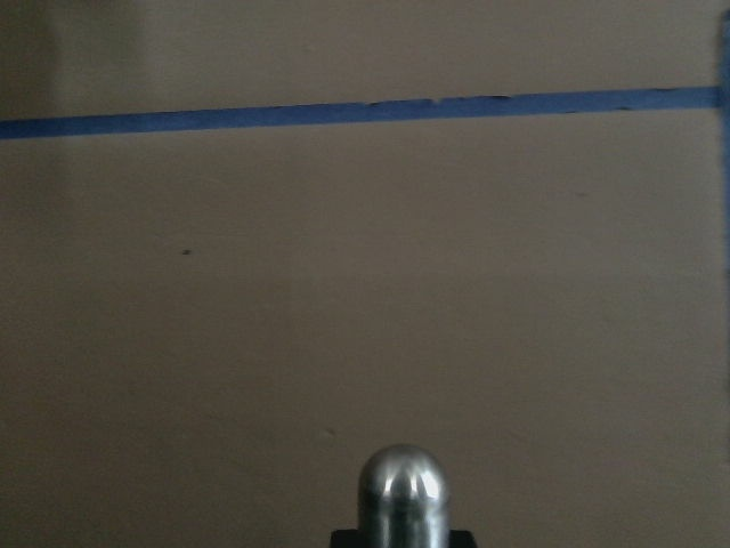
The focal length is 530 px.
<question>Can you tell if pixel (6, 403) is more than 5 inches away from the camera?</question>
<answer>Yep.</answer>
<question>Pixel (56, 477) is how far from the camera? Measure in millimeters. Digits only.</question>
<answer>290</answer>
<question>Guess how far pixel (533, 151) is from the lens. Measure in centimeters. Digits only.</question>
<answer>25.3</answer>
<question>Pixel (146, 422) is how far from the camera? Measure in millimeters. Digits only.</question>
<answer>281</answer>
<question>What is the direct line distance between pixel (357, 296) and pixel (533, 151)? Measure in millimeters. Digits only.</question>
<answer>110</answer>
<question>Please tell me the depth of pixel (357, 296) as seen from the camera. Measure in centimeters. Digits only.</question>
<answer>26.5</answer>
